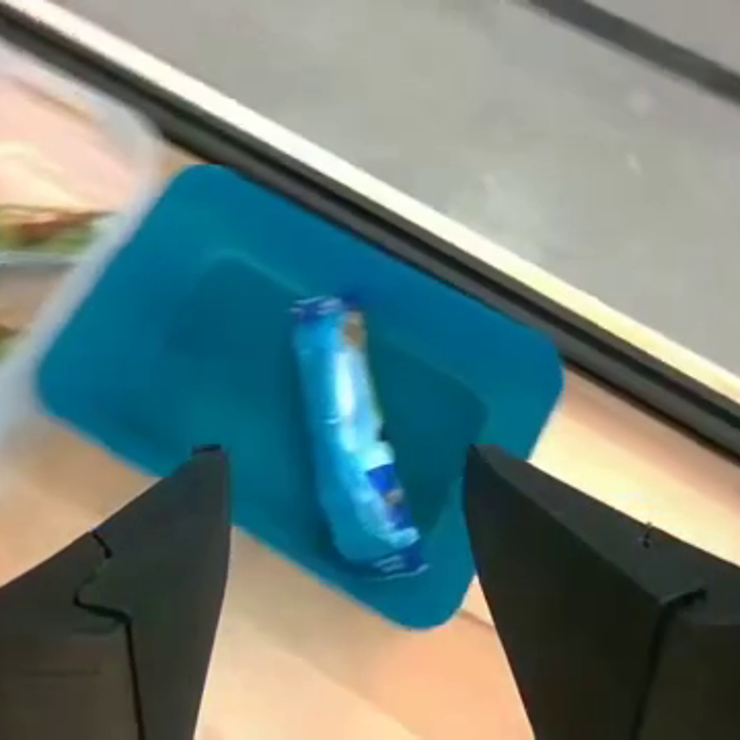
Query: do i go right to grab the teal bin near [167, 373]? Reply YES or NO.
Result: NO.
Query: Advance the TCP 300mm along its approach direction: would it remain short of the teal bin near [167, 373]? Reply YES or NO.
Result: NO.
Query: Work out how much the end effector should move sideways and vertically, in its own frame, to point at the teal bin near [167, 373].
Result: Left 76mm / down 64mm.
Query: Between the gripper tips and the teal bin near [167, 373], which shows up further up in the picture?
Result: The teal bin near [167, 373].
